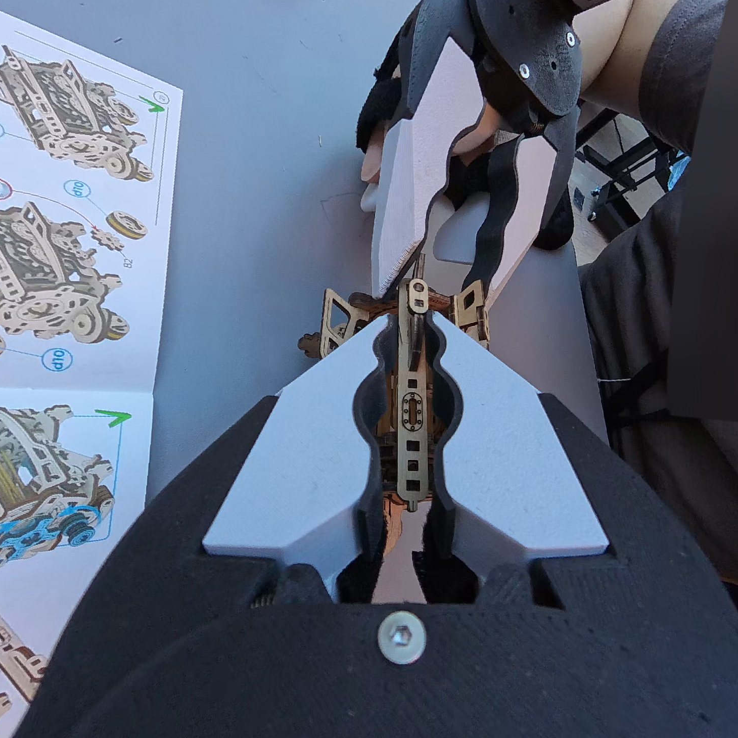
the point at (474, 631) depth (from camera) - 5.1 cm.
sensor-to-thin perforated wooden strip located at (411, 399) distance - 13.6 cm.
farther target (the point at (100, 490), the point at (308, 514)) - The point at (100, 490).
